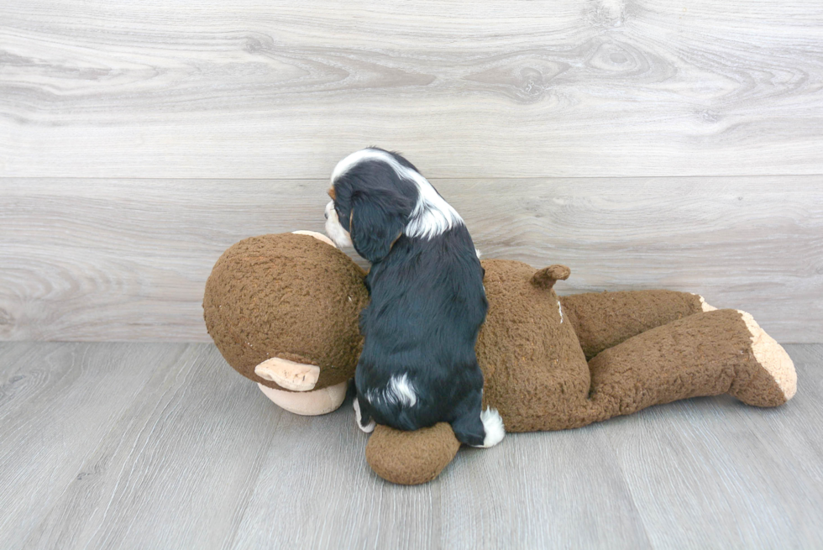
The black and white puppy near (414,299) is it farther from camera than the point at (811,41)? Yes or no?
no
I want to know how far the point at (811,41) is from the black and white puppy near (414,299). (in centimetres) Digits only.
50.7
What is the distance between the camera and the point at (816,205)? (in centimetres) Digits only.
84.1
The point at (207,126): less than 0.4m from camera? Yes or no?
no
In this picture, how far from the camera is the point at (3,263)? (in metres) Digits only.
0.916
